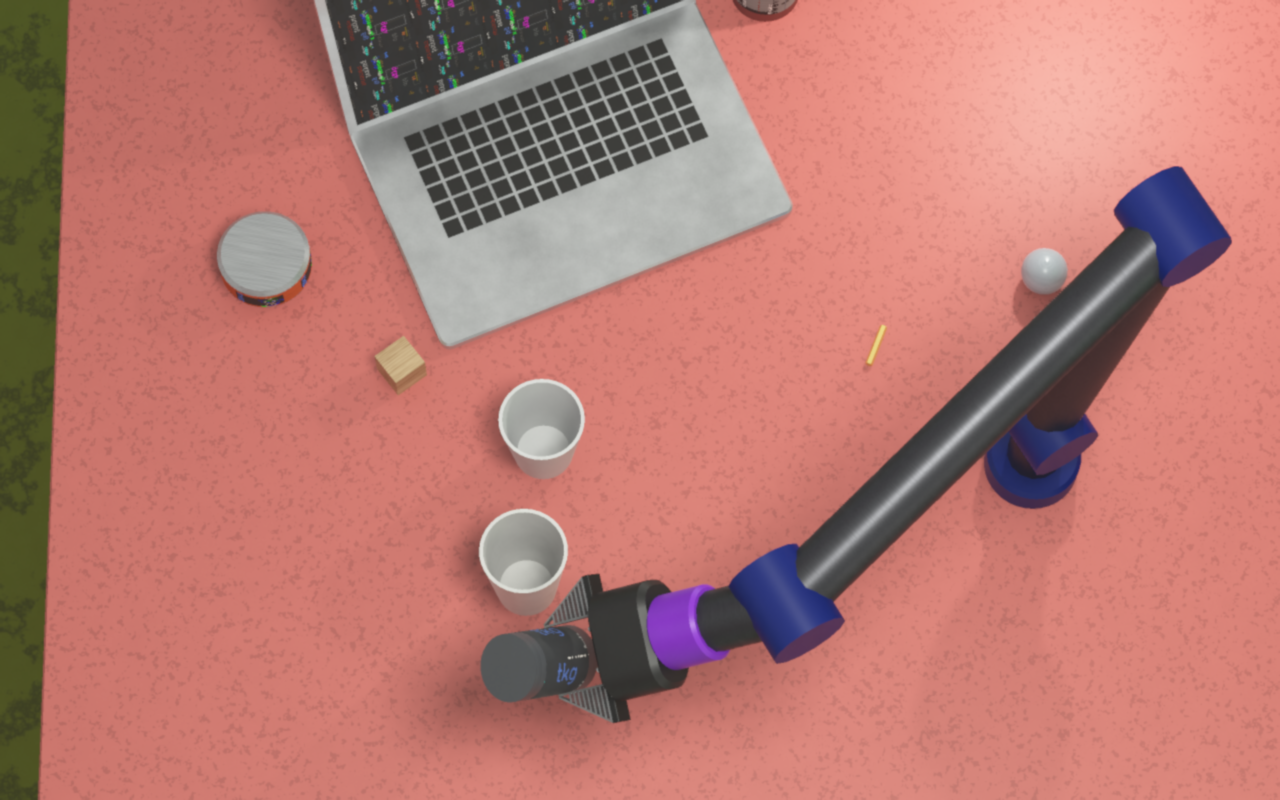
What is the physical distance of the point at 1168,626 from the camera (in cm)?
310.5

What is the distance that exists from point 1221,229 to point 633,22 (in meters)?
0.777

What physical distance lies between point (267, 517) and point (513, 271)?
32.2 centimetres

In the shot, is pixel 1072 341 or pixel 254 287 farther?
pixel 254 287

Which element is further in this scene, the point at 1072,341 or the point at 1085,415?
the point at 1085,415

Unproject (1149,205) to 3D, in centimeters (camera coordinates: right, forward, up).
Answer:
(39.7, 270.7, 15.1)

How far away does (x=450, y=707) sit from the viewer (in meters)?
3.075

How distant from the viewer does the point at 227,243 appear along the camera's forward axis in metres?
3.191

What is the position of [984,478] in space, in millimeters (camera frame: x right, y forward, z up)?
(312, 3152, -71)

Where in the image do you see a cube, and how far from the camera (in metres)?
[400,365], 3.152 metres

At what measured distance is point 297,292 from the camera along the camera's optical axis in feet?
10.505

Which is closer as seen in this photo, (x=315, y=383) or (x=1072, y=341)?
(x=1072, y=341)

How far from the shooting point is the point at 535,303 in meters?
3.197

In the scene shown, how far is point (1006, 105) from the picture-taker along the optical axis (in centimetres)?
328.2

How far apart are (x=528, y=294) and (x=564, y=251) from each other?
0.177ft

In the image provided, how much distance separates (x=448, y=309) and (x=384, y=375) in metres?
0.086

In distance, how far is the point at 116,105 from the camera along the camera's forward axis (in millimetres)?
3277

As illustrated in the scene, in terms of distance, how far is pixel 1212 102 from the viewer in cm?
328.4
